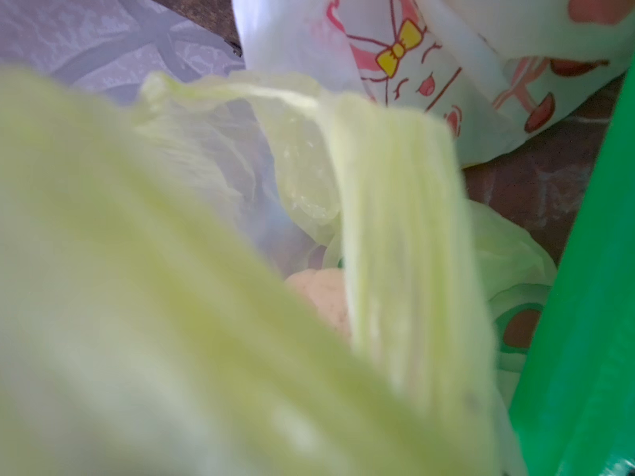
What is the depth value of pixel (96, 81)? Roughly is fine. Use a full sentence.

Pixel (96, 81) has a depth from the camera of 35cm.

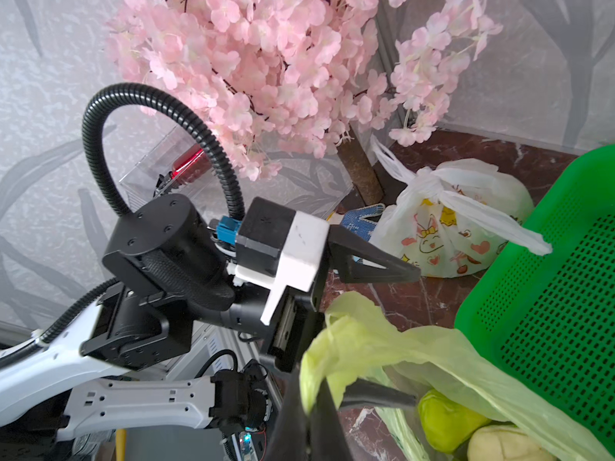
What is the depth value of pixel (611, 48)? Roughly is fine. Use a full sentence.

Pixel (611, 48) has a depth from the camera of 38cm.

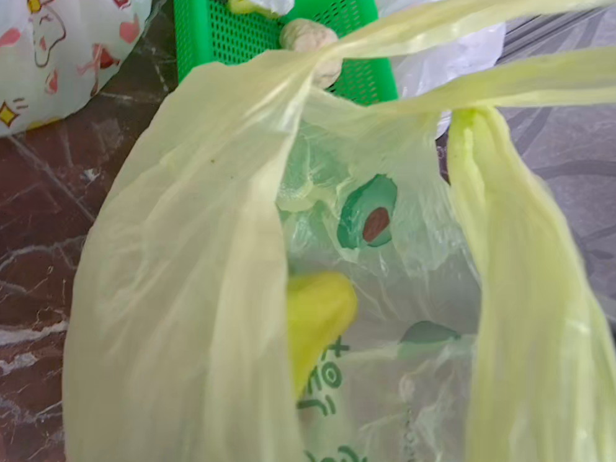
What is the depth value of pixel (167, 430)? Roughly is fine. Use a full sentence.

Pixel (167, 430) has a depth from the camera of 7cm.

